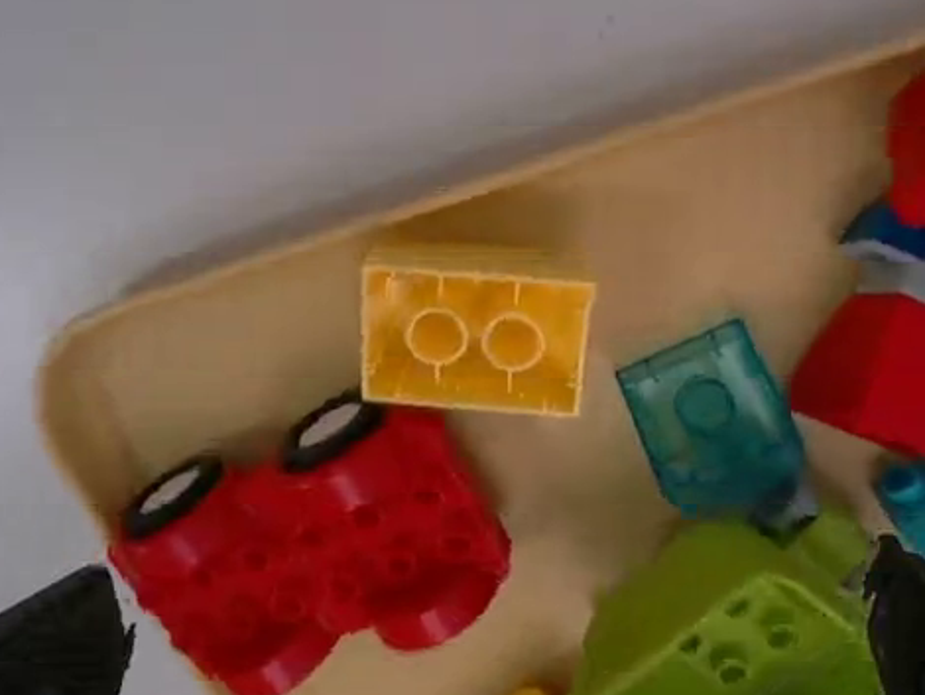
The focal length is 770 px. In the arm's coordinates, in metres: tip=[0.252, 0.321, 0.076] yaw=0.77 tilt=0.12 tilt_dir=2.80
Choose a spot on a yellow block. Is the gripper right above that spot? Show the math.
Yellow block: pixel (477, 331)
Where the gripper would land: (515, 365)
Gap right in the picture ≈ -0.009 m
Gap up in the picture ≈ 0.007 m
Picture right, in the arm's axes = (cos(yaw), sin(yaw)) = (cos(0.77), sin(0.77)) = (0.718, 0.696)
Picture up, in the arm's axes = (-sin(yaw), cos(yaw)) = (-0.696, 0.718)
Move = gap right · picture right + gap up · picture up = -0.009 · (0.718, 0.696) + 0.007 · (-0.696, 0.718) = (-0.011, -0.001) m
New position = tip + move = (0.252, 0.321) + (-0.011, -0.001) = (0.241, 0.320) m
Length of the move = √((-0.011)² + (-0.001)²) = 0.011 m
Lined up (within 0.02 m)? 0.011 < 0.02, so yes
